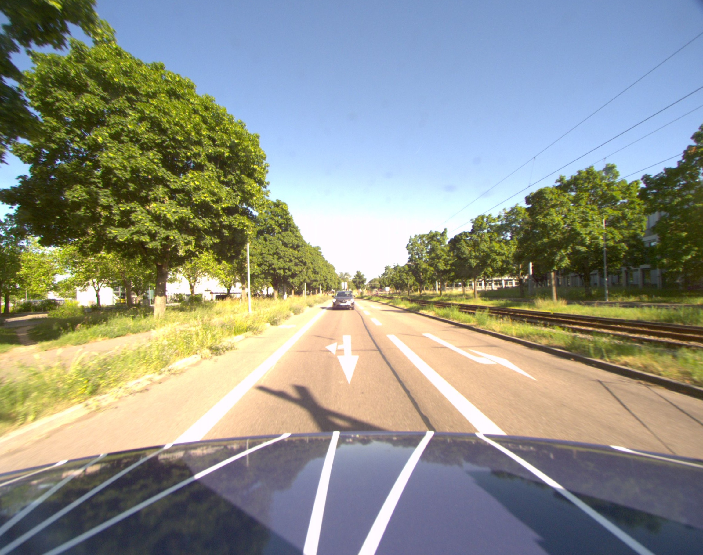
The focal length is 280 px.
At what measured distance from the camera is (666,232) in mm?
23852

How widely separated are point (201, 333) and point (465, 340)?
7.74 metres

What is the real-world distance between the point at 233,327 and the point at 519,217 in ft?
149

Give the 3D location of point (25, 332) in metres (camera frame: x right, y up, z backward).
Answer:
(-19.11, -3.18, -15.00)

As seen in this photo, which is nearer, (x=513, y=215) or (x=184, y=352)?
(x=184, y=352)

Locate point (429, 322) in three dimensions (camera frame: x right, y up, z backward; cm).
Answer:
(372, -220, -1355)

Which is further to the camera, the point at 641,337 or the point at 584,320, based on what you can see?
the point at 584,320

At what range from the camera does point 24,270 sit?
1058 inches

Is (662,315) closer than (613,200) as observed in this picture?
Yes

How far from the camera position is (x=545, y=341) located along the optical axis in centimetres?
760

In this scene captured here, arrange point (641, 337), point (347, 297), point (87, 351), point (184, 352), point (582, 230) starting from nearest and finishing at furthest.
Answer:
point (184, 352) → point (87, 351) → point (641, 337) → point (582, 230) → point (347, 297)

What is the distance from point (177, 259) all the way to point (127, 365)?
10971 millimetres

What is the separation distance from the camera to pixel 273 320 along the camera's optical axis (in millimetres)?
13026

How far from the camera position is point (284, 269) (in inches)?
1427

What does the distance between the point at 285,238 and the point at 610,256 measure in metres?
35.9

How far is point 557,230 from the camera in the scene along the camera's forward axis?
18.6m

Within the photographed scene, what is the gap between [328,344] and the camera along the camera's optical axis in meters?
8.52

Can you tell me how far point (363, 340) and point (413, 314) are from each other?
993 cm

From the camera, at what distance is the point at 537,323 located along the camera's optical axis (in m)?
14.0

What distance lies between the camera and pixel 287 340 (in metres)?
9.29

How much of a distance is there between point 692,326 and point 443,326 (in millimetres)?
8714

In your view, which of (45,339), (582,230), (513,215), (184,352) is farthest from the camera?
(513,215)

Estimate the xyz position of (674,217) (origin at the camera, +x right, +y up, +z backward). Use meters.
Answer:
(26.14, 4.78, -24.54)
